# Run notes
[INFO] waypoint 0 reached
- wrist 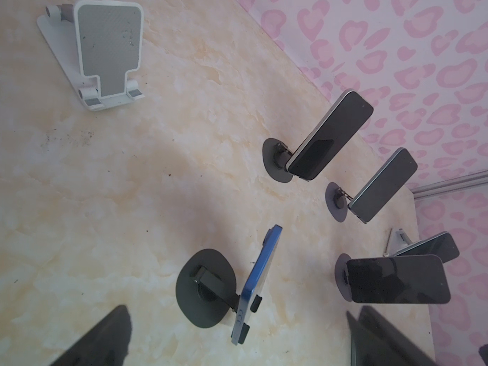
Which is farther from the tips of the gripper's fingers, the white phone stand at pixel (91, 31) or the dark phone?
the dark phone
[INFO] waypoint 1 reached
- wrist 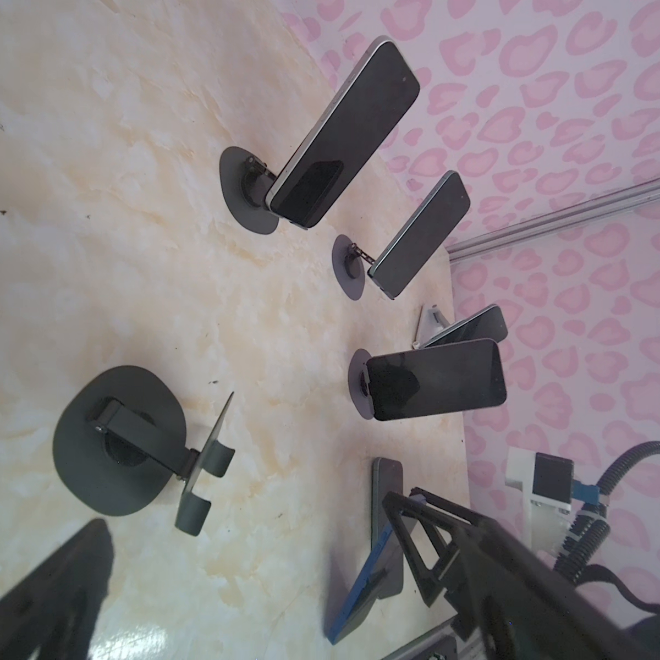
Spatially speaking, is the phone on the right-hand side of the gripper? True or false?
true
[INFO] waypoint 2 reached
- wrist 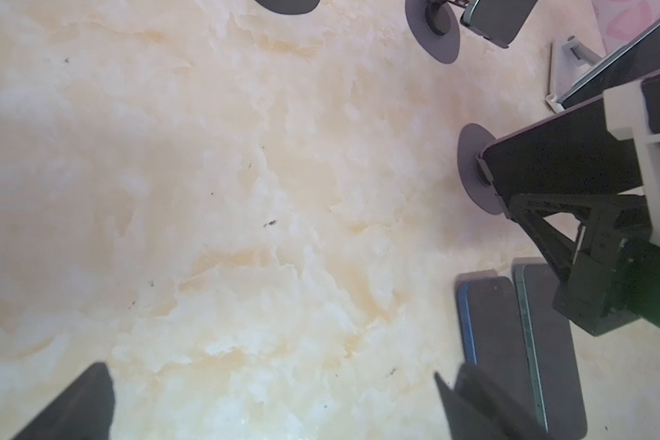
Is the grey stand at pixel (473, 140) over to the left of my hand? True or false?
false
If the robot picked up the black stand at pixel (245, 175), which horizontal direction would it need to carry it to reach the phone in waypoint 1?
right
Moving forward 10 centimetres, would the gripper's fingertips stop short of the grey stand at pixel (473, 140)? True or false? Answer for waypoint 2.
true
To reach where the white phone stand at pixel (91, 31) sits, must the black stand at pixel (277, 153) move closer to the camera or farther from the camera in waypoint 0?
closer
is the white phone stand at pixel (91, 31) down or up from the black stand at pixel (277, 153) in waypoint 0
up
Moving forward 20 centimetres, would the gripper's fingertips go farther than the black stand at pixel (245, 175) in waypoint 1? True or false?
false
